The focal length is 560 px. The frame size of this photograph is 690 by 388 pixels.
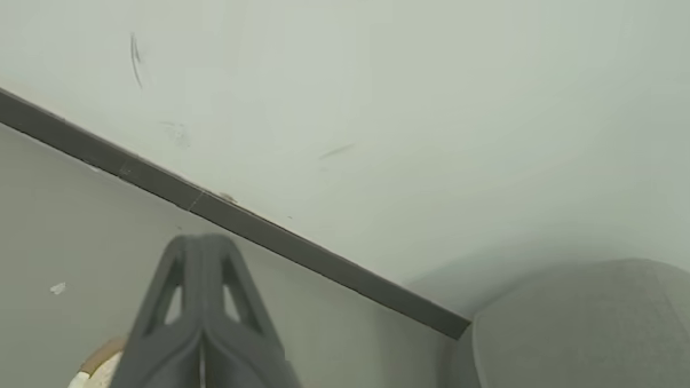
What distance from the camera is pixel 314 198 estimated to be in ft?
2.533

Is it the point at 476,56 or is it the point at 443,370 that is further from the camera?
the point at 443,370

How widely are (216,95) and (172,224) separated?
17.0 centimetres

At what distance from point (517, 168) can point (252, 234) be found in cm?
34.0

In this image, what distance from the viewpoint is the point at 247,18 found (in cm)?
56.0

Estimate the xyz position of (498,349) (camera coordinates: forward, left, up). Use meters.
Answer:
(0.718, -0.175, -0.183)

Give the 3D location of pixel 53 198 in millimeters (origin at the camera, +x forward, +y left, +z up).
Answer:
(577, 322, -7)

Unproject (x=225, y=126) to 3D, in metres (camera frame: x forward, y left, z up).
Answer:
(0.667, 0.141, 0.081)

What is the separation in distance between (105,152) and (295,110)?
0.806 feet

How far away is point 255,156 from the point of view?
70.6 centimetres

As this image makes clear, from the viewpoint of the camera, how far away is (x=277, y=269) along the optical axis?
0.747m

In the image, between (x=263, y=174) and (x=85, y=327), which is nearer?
(x=85, y=327)

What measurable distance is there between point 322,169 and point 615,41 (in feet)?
1.105

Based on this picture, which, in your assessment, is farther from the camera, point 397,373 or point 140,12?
point 397,373

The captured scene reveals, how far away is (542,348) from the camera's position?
676 mm

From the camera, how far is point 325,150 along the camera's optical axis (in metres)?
0.706

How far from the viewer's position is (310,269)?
2.596ft

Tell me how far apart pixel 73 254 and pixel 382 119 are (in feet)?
1.248

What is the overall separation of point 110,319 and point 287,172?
29.5 cm

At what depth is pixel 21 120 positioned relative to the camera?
60.7 centimetres

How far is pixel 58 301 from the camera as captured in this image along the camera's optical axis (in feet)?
1.698
